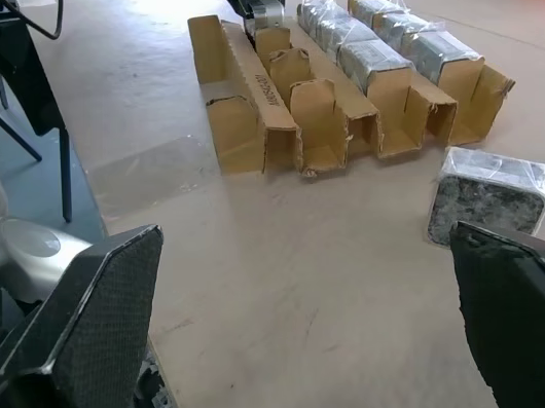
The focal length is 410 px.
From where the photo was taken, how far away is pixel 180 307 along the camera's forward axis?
0.164 meters

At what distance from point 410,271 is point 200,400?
9.8 centimetres

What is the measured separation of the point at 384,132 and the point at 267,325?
140 mm

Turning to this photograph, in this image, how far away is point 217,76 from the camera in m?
0.328

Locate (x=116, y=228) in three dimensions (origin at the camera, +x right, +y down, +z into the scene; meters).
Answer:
(-0.078, 0.012, 0.203)

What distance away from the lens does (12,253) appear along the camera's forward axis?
1.228ft

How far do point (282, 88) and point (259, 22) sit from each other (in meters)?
0.075

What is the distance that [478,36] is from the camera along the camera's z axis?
375 mm

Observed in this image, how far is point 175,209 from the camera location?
213 millimetres

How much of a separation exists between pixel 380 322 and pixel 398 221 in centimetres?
6.0

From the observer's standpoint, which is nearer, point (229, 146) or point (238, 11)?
point (229, 146)

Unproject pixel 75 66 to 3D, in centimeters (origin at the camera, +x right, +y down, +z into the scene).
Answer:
(-18.1, -12.7, 37.1)

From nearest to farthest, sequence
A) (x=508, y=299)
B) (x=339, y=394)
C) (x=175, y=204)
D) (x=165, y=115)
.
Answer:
1. (x=508, y=299)
2. (x=339, y=394)
3. (x=175, y=204)
4. (x=165, y=115)

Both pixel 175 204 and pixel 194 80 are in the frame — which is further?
pixel 194 80

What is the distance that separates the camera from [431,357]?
0.468 feet

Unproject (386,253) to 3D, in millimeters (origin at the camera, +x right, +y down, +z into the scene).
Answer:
(51, 22, 182)

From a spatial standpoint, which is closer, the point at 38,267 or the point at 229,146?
the point at 229,146

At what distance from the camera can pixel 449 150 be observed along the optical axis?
182mm

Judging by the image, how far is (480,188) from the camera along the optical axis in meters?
0.167

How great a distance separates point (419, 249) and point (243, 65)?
0.160 metres

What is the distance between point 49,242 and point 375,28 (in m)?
0.350

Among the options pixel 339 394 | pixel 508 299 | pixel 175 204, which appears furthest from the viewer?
pixel 175 204

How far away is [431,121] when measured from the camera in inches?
9.68
